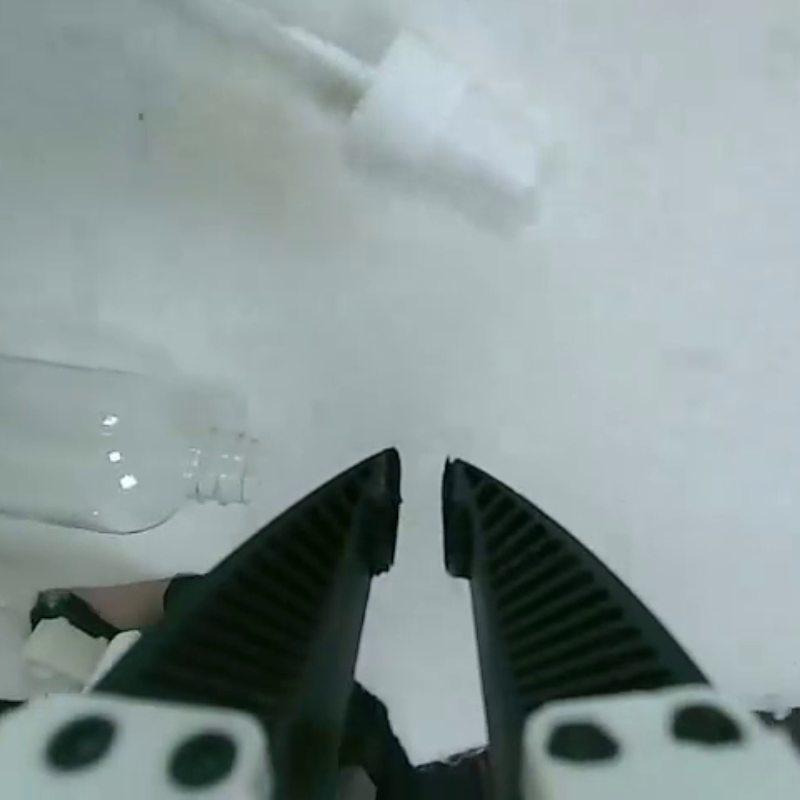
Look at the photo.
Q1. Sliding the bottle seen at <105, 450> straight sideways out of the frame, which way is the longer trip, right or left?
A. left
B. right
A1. B

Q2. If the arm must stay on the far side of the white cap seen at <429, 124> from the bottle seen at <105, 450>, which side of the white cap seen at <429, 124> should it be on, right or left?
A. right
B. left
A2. A

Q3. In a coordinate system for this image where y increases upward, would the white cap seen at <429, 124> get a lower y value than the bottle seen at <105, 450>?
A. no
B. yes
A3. A

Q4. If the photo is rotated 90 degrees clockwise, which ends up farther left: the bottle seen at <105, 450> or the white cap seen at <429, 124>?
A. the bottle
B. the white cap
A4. A

